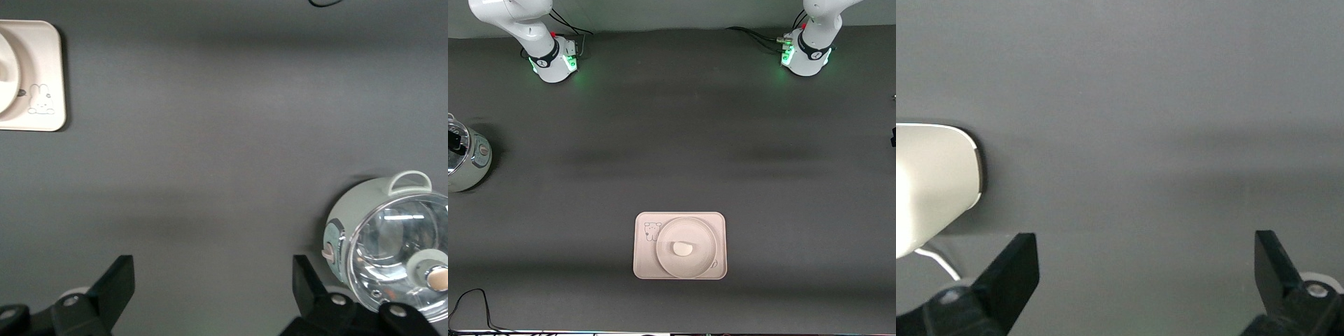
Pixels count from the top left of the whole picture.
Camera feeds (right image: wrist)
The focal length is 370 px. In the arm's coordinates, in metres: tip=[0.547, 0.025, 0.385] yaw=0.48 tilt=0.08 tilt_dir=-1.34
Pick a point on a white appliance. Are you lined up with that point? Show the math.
White appliance: at (912, 187)
Where the gripper would land: (1169, 112)
Error right in the image ~ -0.289 m
Error up in the image ~ -0.055 m
Image right, in the arm's axes = (cos(yaw), sin(yaw)) = (cos(0.48), sin(0.48)) = (0.887, 0.462)
Image up, in the arm's axes = (-sin(yaw), cos(yaw)) = (-0.462, 0.887)
Move = error right * image right + error up * image up = -0.289 * (0.887, 0.462) + (-0.055) * (-0.462, 0.887) = (-0.231, -0.182) m
Goal = tip + move = (0.547, 0.025) + (-0.231, -0.182) = (0.316, -0.157) m
Distance to move = sqrt((-0.231)**2 + (-0.182)**2) = 0.294 m
Lined up (within 0.02 m)? 0.294 >= 0.02, so no
